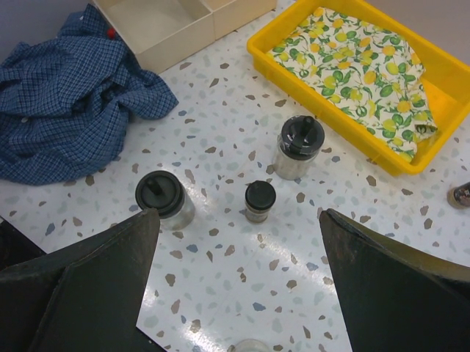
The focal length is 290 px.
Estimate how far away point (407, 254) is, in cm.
8.5
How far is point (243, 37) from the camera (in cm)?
60.6
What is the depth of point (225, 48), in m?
0.60
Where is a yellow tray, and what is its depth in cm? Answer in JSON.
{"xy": [446, 78], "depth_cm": 53.9}
